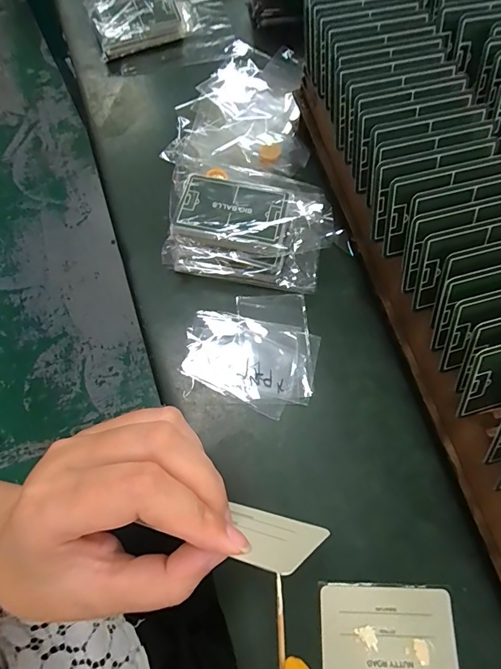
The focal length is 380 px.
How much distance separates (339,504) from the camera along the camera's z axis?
26.7 centimetres

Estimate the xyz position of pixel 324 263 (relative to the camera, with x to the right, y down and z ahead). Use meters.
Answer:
(0.064, -0.062, 0.328)

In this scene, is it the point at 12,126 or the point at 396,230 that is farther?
the point at 12,126

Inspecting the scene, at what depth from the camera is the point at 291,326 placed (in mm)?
310

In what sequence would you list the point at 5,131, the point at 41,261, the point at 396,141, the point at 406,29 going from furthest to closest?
1. the point at 5,131
2. the point at 41,261
3. the point at 406,29
4. the point at 396,141

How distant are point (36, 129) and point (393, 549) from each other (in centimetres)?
175.0

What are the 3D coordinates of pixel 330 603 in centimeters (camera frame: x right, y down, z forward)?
(5.2, 17.6, 24.6)

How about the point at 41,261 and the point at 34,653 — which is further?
the point at 41,261

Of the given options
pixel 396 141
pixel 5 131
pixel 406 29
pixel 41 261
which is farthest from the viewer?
pixel 5 131

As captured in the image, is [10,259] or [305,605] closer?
[305,605]

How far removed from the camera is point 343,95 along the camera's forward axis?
26.4cm

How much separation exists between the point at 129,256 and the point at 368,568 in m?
0.31

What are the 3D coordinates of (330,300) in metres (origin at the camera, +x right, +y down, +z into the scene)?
(0.068, -0.029, 0.320)

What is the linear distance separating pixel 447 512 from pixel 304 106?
373mm

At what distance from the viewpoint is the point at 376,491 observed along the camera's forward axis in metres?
0.27

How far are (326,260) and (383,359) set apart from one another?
0.321ft

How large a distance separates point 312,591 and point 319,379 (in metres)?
0.14

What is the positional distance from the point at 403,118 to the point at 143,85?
0.973 feet

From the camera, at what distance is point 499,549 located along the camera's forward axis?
9.40 inches

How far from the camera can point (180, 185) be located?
31.3 cm

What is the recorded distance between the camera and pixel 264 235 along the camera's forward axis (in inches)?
11.54

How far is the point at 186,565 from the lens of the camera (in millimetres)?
150

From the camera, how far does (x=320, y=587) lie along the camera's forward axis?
250mm
